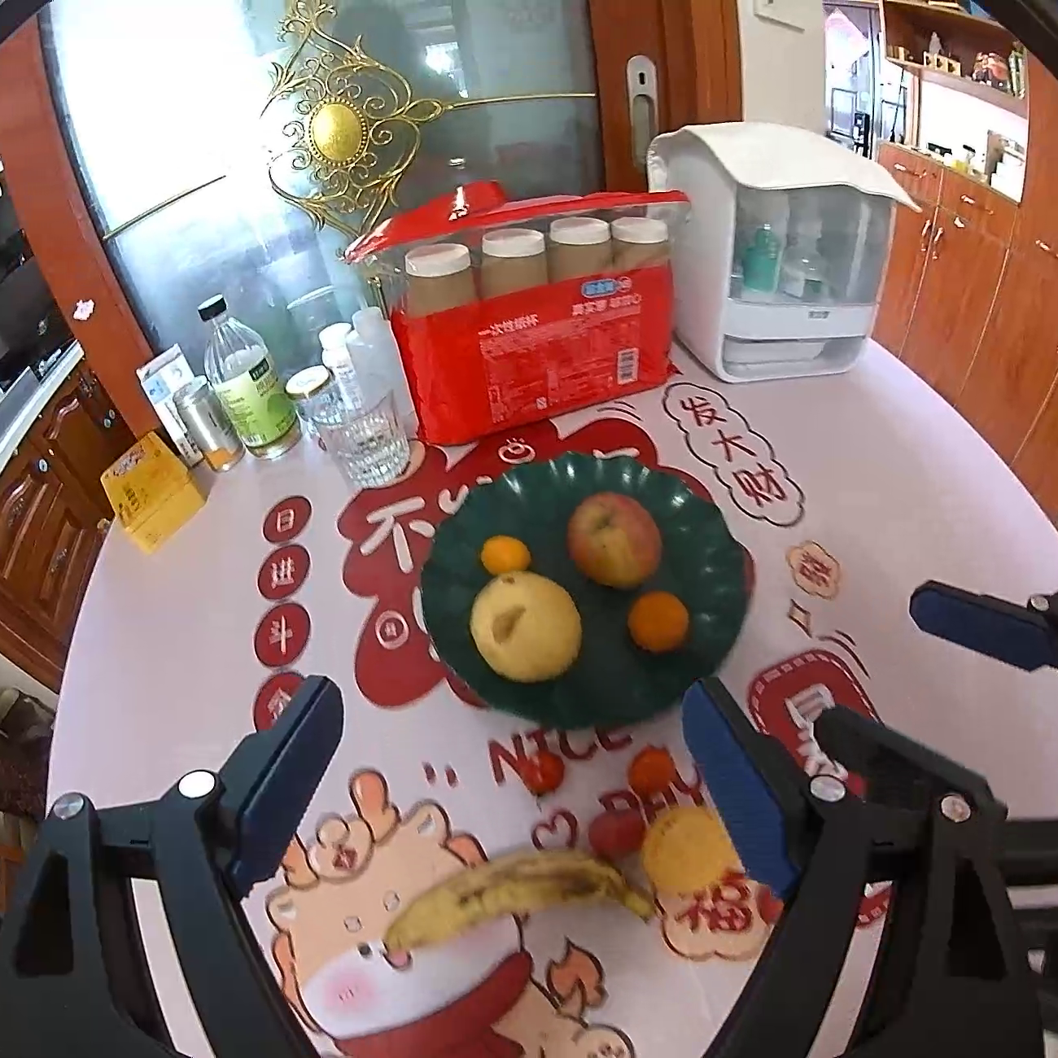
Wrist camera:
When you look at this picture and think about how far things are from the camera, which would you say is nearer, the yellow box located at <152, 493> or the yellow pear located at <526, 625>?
yellow pear
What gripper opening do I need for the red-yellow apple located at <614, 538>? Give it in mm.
68
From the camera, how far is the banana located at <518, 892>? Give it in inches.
8.7
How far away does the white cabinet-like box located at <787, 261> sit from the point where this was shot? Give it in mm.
401
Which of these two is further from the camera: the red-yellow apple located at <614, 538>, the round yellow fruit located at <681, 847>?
red-yellow apple
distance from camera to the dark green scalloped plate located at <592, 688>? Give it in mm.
315
